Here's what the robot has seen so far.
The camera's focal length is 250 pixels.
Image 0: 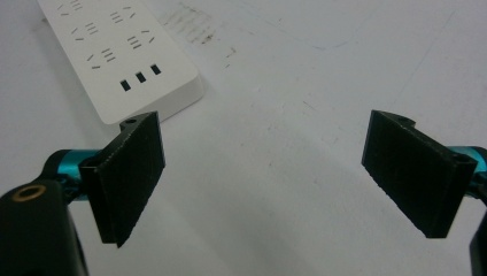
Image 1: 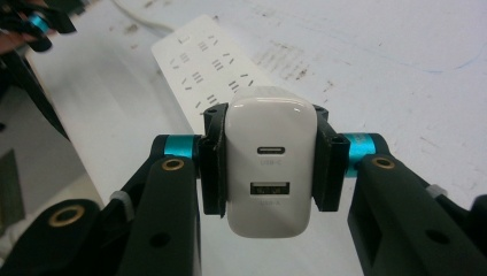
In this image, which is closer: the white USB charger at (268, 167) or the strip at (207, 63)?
white USB charger
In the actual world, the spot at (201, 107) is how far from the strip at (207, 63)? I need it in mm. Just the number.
60
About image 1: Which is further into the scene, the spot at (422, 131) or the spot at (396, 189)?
spot at (422, 131)
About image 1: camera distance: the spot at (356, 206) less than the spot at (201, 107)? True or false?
true
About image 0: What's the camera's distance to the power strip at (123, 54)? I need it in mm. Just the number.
219
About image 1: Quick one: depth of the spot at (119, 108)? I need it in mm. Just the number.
323
